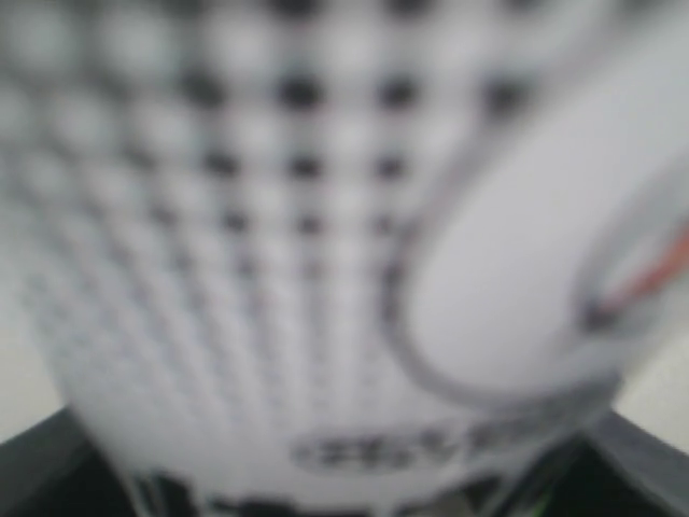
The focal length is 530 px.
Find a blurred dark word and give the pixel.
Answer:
(420, 446)

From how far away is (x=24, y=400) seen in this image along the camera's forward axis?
0.485 ft

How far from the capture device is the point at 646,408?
0.158 meters

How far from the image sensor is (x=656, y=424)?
154mm

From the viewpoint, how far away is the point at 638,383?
16.4 centimetres

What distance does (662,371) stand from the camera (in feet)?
0.551

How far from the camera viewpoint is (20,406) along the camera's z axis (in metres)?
0.147

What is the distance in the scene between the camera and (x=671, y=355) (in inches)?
6.78
